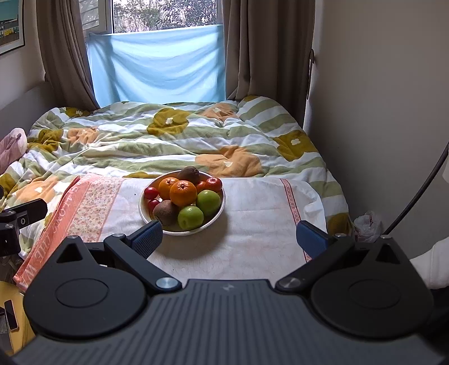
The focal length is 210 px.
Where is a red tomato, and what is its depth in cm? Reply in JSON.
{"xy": [214, 184], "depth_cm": 47.7}
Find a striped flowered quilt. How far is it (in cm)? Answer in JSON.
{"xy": [250, 137], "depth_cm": 102.9}
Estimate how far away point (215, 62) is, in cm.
149.0
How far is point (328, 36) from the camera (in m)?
1.004
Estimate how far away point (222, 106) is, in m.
1.366
